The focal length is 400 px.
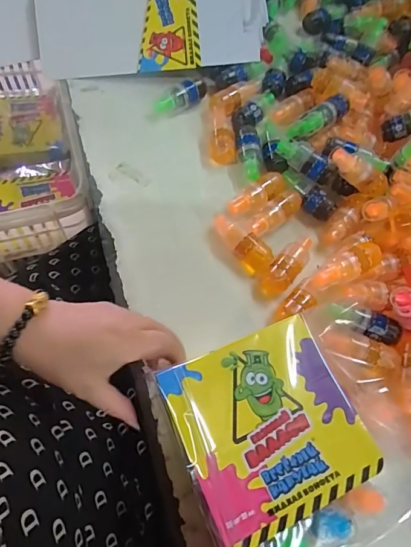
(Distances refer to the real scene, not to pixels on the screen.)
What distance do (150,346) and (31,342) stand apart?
0.089 metres

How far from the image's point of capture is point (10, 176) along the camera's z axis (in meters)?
0.679

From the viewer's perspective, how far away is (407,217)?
43.0 cm

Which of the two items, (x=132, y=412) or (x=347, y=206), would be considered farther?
(x=347, y=206)

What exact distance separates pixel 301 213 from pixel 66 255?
312 mm

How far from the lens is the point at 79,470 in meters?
0.326

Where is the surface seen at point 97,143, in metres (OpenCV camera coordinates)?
(-0.137, -0.164, 0.503)

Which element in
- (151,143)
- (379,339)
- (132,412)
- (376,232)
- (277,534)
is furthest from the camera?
(151,143)

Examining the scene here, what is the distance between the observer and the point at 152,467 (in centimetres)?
42.2

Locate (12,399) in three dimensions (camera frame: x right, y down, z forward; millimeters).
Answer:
(-148, 98, 306)

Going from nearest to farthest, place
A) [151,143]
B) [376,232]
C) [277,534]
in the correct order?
[277,534] → [376,232] → [151,143]

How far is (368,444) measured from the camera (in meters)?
0.295

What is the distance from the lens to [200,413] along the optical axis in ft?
0.952

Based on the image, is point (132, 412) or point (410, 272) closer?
point (132, 412)

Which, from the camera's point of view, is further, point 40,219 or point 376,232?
point 40,219

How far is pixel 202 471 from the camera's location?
27.5 centimetres

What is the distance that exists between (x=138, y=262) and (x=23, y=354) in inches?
6.91

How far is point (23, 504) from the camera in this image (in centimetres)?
24.3

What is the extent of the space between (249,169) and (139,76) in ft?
0.707

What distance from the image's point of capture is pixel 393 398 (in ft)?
1.256

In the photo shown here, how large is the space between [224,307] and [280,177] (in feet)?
0.580

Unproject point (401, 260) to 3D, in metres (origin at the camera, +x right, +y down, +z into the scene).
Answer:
(0.220, -0.015, 0.446)

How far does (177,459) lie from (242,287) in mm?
187
